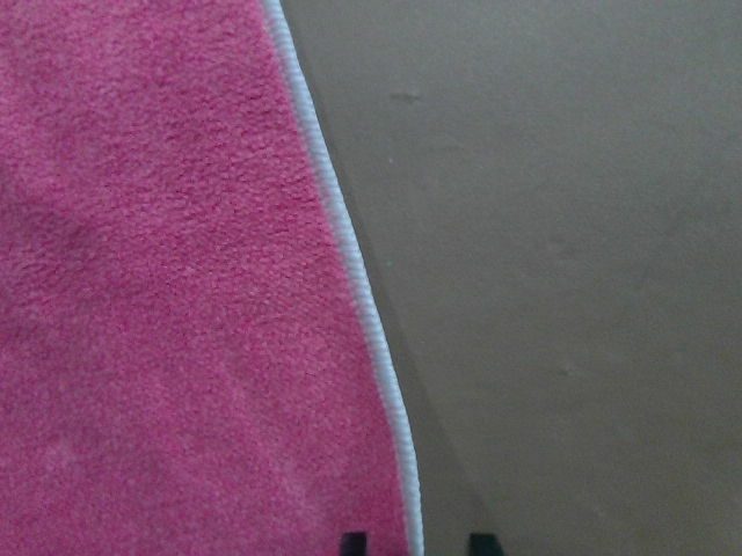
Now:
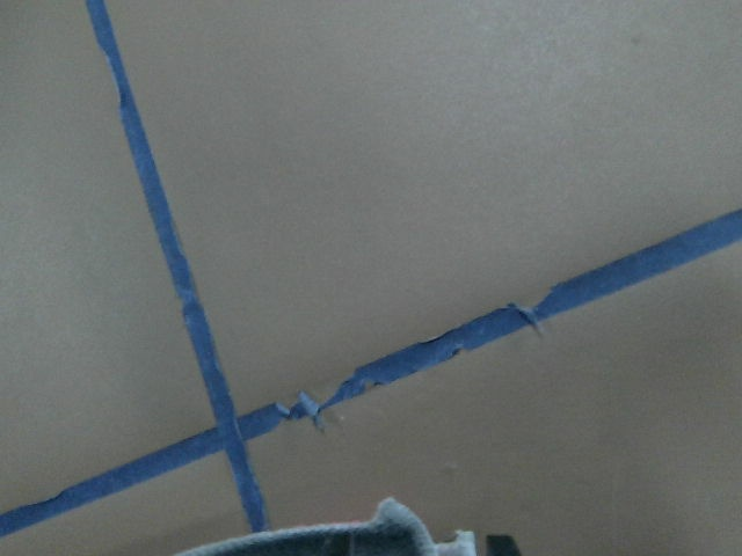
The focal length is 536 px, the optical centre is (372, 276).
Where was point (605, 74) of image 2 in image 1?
out of view
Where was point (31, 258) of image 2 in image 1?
out of view
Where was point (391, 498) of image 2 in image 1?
out of view
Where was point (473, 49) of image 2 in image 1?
out of view
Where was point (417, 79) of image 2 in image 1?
out of view
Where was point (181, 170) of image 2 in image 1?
out of view
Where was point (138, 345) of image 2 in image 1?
out of view
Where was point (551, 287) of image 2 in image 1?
out of view
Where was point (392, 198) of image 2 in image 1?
out of view
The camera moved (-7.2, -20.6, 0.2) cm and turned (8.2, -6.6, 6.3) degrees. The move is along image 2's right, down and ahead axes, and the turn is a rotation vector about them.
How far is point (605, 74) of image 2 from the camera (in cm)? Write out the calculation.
Match in image 1: out of view, so can't triangulate
Depth ≈ 19.8 cm
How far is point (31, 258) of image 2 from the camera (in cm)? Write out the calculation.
Match in image 1: out of view, so can't triangulate
Depth ≈ 26.4 cm
